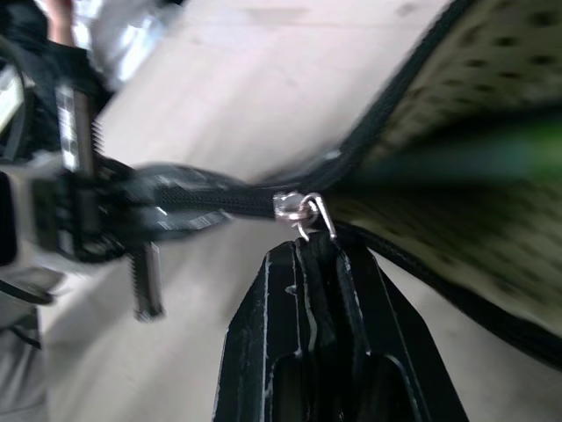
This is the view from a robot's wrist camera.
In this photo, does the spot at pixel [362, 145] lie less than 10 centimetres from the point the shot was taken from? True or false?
True

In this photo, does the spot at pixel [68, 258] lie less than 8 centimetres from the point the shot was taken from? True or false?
False

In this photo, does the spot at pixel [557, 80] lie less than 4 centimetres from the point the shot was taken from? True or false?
False

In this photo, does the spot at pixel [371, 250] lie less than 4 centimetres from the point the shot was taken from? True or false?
False

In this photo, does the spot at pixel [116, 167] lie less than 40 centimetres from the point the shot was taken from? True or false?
True

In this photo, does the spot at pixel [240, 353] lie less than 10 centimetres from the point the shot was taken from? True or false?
True

